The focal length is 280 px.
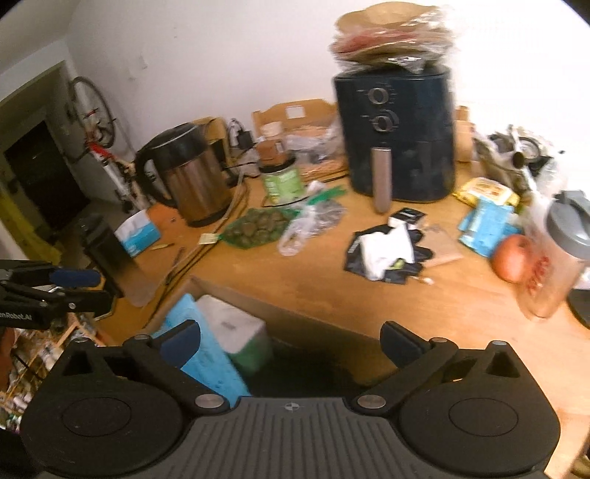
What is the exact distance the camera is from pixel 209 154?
622 mm

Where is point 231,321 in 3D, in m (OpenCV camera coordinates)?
(-0.056, 0.062, 0.251)

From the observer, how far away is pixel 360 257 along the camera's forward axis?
439 millimetres

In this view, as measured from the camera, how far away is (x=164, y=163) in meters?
0.578

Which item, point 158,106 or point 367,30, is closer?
point 367,30

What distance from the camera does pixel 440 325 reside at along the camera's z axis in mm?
335

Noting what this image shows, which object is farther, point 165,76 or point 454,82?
point 165,76

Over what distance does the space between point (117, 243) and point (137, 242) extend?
0.798 feet

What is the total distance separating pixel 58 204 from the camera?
3182 mm

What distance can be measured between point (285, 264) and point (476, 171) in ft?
1.715

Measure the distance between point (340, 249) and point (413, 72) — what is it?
33.8 cm

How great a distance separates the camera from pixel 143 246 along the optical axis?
27.22 inches

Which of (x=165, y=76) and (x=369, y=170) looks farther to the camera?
(x=165, y=76)

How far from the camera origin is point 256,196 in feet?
2.385

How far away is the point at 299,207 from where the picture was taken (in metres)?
0.581

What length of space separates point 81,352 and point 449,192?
24.31 inches

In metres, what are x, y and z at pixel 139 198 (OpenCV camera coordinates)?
(-1.117, -0.422, 1.795)
